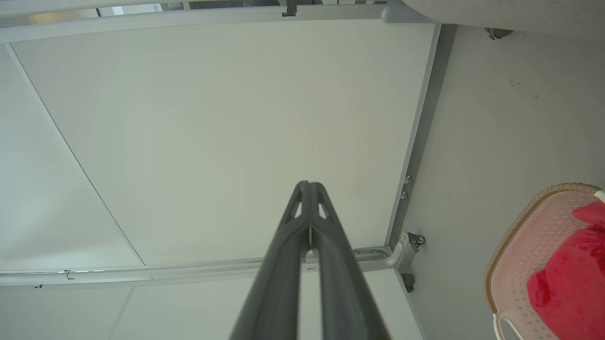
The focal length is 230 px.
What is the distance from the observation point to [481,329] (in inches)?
24.47

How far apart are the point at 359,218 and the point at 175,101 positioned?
2.704 feet

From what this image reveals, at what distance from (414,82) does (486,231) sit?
1.536 ft

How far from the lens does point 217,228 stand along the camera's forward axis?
0.98 metres

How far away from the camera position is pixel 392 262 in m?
0.97

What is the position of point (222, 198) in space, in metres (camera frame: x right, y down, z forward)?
(-0.305, 0.109, 0.900)

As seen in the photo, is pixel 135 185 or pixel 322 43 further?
pixel 135 185

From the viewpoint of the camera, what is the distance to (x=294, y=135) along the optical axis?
2.561 ft

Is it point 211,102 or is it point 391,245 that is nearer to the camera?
point 211,102

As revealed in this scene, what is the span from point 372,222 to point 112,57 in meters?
1.08

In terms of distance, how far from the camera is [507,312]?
15.40 inches

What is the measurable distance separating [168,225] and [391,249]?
1.03 m

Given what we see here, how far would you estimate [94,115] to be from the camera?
695mm

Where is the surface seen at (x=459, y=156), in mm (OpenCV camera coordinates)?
(469, -42, 675)

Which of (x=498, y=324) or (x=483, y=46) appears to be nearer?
(x=498, y=324)

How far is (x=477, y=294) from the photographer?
0.64 m

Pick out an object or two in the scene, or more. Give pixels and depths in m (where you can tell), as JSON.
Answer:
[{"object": "clothing", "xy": [572, 278]}, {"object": "basket", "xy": [520, 255], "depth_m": 0.384}]

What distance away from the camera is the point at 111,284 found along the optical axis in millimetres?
972
